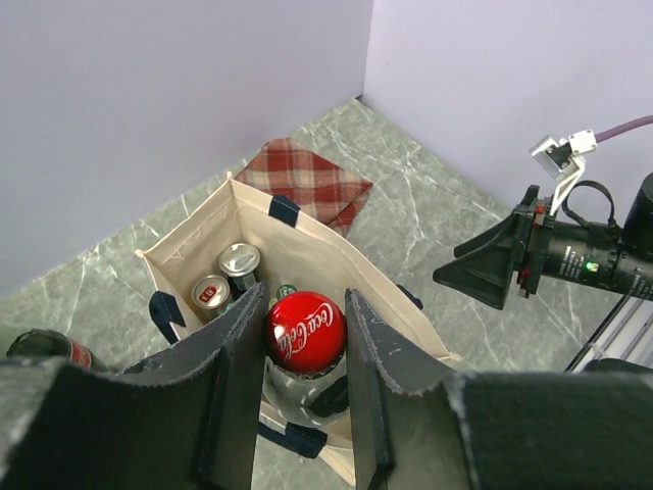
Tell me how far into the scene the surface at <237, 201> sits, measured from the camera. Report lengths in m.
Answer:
0.501 meters
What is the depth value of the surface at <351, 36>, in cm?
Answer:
83.1 centimeters
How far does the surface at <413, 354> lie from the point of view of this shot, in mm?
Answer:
87 millimeters
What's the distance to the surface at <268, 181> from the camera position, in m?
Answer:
0.776 meters
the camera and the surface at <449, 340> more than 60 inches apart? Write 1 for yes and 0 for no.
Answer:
0
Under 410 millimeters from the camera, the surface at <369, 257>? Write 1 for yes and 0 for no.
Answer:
0
